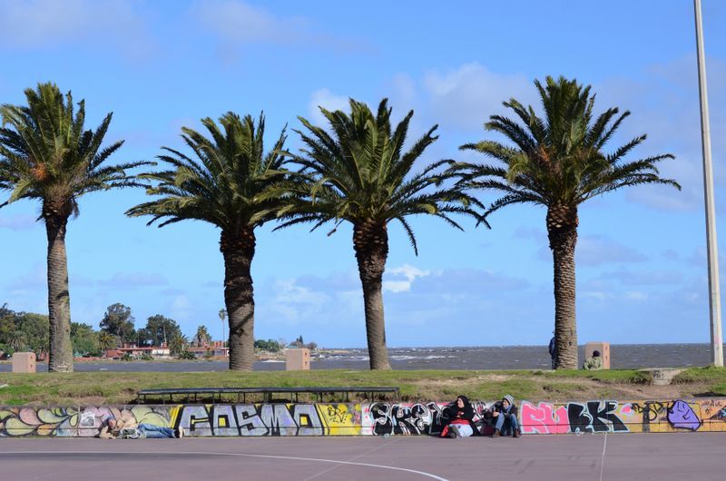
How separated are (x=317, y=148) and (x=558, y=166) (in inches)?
366

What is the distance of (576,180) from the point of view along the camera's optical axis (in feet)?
114

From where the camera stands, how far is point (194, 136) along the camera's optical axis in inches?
1558

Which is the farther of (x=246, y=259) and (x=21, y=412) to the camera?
(x=246, y=259)

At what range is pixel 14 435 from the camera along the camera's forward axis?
29.1 meters

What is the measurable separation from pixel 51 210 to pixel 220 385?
13141 millimetres

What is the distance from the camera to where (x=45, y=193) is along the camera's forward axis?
4122 cm

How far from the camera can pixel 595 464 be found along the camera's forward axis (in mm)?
19531

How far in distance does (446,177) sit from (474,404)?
42.9 ft

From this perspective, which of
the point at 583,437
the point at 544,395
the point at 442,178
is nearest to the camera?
the point at 583,437

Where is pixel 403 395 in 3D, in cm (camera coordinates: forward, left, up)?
(3109, -132, -507)

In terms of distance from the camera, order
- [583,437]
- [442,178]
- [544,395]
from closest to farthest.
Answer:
[583,437] < [544,395] < [442,178]

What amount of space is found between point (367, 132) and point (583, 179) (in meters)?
8.34

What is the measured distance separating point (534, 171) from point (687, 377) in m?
9.22

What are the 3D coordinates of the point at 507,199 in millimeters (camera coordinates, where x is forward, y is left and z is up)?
(37406, -5703, 1627)

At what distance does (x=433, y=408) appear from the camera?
2723 cm

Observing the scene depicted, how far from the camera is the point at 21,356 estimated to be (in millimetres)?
44969

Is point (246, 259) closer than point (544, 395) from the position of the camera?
No

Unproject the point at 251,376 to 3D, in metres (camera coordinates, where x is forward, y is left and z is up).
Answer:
(35.34, 4.14, -5.05)

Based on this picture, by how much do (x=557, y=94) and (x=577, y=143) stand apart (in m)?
1.97

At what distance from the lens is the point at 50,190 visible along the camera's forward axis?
135ft

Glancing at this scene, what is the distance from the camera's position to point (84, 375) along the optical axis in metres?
37.4

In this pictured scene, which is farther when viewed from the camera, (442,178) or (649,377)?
(442,178)
